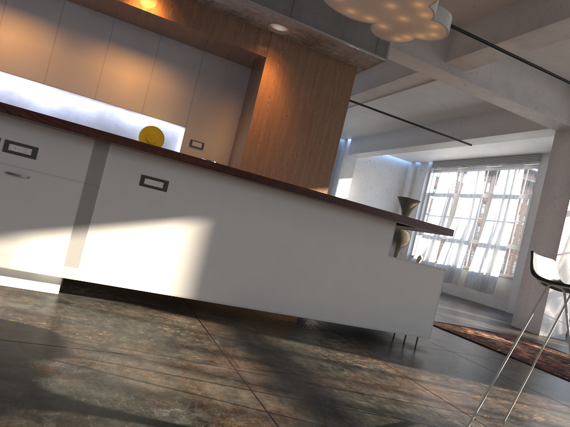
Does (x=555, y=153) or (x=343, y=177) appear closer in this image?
(x=555, y=153)

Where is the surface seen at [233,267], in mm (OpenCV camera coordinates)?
(-466, 276, 3169)

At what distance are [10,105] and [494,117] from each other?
30.2 feet

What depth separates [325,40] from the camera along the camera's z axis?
519 centimetres

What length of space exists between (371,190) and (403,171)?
4.72 feet

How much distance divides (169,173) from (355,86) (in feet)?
23.0

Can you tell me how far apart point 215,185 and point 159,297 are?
97 cm

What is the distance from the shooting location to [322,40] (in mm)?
5228

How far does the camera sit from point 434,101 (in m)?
10.1

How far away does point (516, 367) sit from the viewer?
4.14 metres

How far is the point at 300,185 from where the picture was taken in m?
5.57

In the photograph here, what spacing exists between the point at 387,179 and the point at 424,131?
4844 mm

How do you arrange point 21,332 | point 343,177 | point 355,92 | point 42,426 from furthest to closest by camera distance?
1. point 343,177
2. point 355,92
3. point 21,332
4. point 42,426

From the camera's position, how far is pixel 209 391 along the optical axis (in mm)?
1866

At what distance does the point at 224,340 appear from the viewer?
8.82ft

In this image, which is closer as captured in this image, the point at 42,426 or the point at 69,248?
the point at 42,426

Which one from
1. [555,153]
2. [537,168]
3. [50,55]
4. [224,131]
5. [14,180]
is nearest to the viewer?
[14,180]

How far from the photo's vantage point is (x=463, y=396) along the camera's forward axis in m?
2.73

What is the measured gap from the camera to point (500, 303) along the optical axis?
12.4 m

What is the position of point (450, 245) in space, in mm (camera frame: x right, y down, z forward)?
(4163, 613, 14243)

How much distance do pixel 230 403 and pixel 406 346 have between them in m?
2.34

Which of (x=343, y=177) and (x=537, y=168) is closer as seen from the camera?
(x=537, y=168)

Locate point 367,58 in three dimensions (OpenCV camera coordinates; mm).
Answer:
(674, -1822, 5399)
